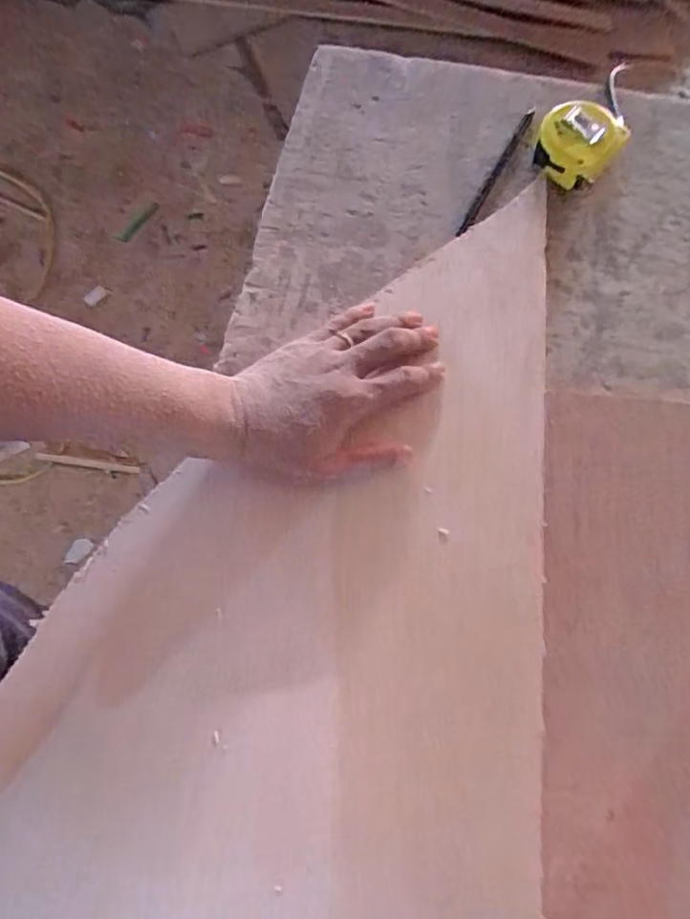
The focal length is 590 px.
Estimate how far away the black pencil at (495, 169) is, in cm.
49.8
